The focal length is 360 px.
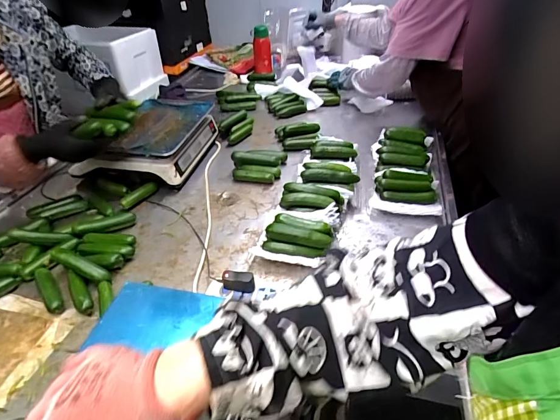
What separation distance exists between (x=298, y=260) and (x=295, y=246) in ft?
0.093

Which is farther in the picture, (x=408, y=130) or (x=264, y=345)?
(x=408, y=130)

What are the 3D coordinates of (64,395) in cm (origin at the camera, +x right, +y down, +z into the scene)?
(-15.4, 13.3, 25.9)

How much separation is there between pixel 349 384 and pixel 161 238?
0.608 meters

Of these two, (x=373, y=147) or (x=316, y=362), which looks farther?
(x=373, y=147)

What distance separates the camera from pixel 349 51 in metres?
1.404

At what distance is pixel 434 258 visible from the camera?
0.277m

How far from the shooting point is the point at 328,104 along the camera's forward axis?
1.302 m

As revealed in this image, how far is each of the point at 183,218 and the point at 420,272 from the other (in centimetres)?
66.2

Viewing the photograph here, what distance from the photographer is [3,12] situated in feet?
2.476

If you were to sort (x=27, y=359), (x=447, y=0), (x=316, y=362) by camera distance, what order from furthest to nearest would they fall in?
(x=447, y=0) > (x=27, y=359) > (x=316, y=362)

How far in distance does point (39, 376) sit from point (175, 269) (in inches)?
10.62

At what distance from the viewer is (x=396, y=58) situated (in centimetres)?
98.1

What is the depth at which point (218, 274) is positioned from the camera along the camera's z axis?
71.0 cm

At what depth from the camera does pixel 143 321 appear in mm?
430

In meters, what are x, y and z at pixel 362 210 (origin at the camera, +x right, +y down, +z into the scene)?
(0.200, 0.002, 0.859)

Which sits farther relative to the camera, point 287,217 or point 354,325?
point 287,217

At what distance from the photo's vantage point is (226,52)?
1682 millimetres

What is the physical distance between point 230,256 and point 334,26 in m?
1.073

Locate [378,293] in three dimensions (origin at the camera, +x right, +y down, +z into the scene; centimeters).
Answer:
(8.0, 6.7, 28.5)

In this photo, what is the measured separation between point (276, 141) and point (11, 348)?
2.705ft

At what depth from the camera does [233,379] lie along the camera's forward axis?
0.262 meters

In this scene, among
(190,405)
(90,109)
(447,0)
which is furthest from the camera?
(447,0)
